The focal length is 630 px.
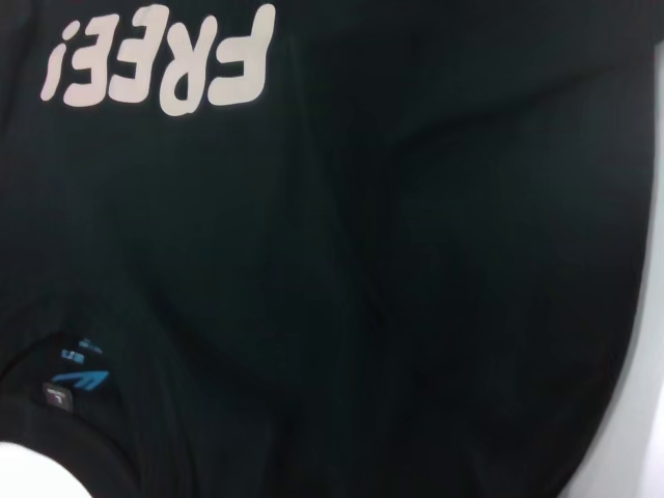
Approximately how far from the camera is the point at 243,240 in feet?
0.905

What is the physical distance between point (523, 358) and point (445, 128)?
8.7cm

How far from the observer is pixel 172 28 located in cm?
33.4

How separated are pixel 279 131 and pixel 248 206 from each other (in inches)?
1.42

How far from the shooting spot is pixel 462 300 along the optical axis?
217mm

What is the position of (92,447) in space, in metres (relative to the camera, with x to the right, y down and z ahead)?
(-0.115, 0.093, 0.298)

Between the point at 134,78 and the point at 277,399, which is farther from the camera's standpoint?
the point at 134,78

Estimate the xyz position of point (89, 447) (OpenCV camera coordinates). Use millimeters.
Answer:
(-117, 93, 299)

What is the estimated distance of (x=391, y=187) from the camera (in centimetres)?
24.0

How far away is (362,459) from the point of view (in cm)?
22.5

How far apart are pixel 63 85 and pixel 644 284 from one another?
1.104 ft

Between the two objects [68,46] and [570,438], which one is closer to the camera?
[570,438]

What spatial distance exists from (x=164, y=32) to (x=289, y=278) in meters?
0.167

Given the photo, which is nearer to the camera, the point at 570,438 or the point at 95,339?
the point at 570,438

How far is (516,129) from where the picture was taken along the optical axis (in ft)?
0.712

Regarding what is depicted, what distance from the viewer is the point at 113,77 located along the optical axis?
354mm

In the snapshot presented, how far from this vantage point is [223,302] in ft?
0.901
